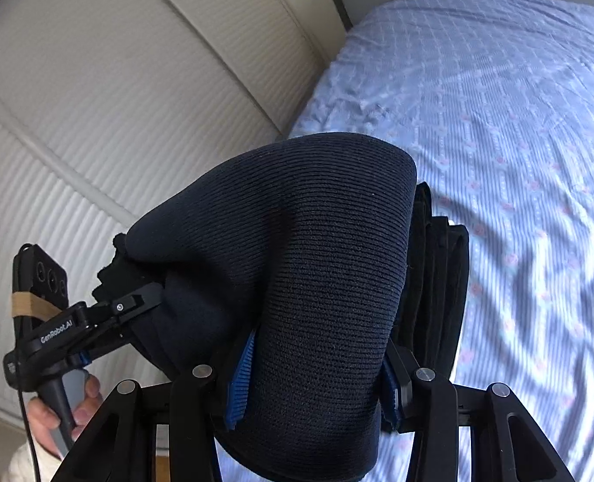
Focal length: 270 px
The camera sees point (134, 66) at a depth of 28 inches.
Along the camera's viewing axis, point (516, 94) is 14 inches out.
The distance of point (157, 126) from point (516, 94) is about 43 inches.
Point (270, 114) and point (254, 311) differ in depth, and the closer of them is point (254, 311).
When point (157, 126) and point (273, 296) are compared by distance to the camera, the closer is point (273, 296).
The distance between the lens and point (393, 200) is 4 inches.
